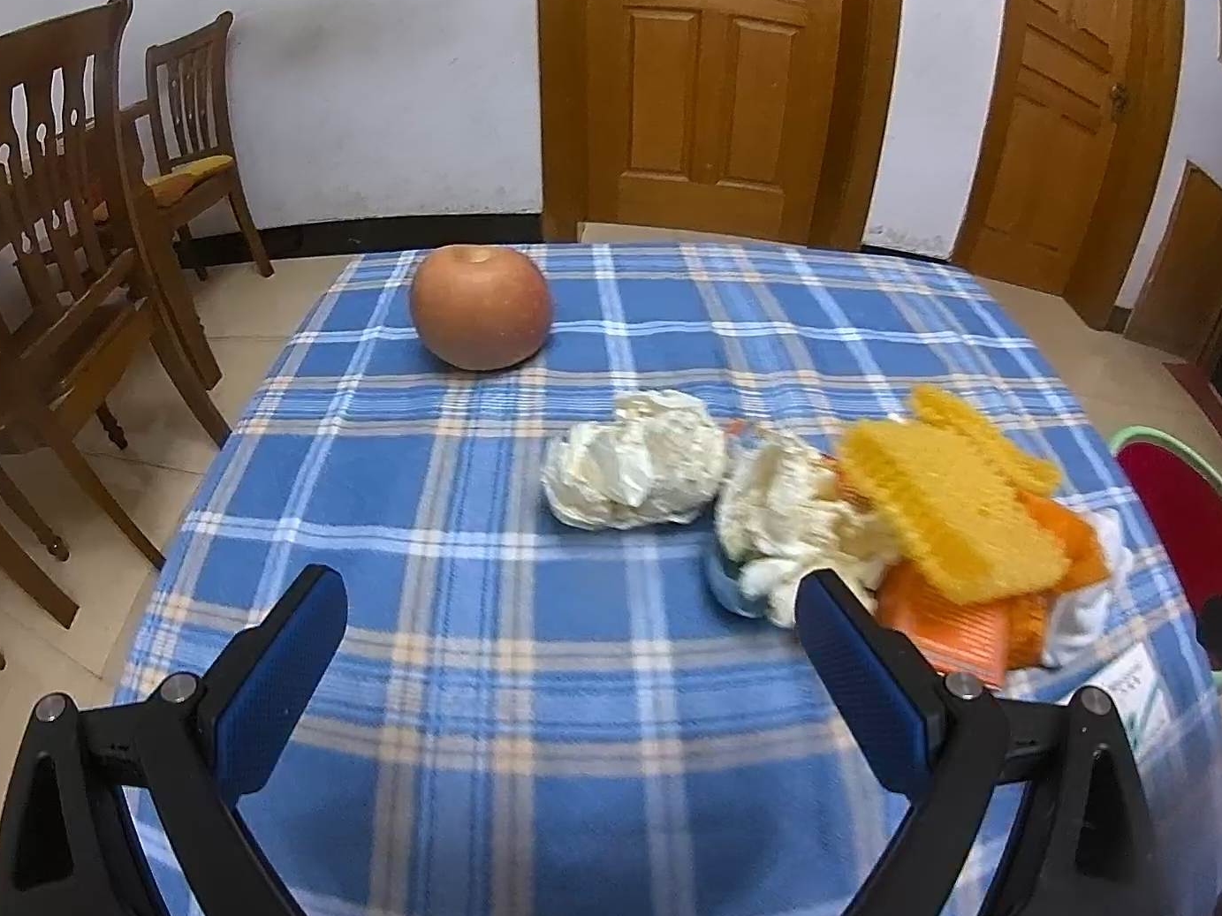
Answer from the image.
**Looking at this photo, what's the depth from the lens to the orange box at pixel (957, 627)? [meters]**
Its depth is about 0.126 m.

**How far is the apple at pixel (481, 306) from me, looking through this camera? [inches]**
The depth is 10.1 in.

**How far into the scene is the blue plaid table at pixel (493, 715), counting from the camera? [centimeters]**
The blue plaid table at pixel (493, 715) sits about 15.9 cm away.

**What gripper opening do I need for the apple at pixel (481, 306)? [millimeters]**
Probably around 74 mm.

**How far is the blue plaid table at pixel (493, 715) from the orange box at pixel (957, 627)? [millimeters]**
Estimated: 151 mm.

